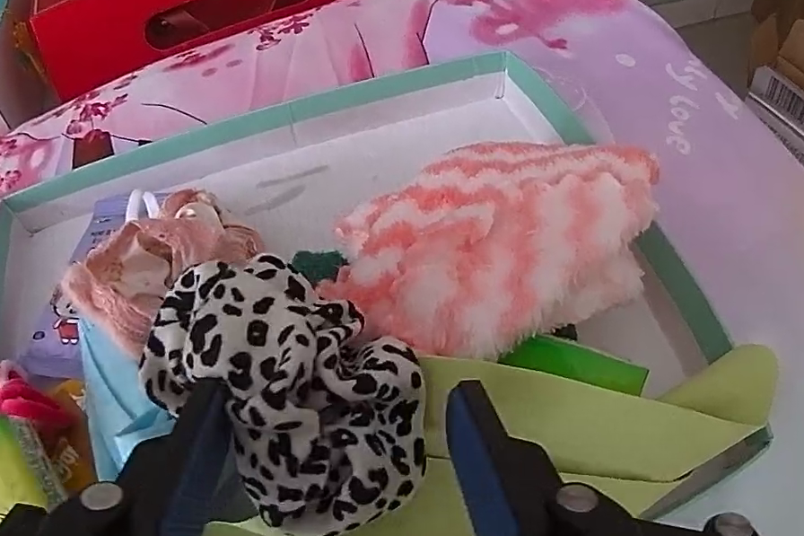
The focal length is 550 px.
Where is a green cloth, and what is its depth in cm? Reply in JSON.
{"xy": [634, 450], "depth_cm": 12.7}
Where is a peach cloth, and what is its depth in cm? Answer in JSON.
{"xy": [126, 276], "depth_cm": 18.6}
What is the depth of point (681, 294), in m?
0.18
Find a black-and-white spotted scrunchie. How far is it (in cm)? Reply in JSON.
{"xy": [325, 413], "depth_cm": 12.2}
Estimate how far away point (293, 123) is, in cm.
28.2
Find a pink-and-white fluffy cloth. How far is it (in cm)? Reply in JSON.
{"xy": [504, 242], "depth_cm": 15.1}
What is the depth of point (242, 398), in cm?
11.7
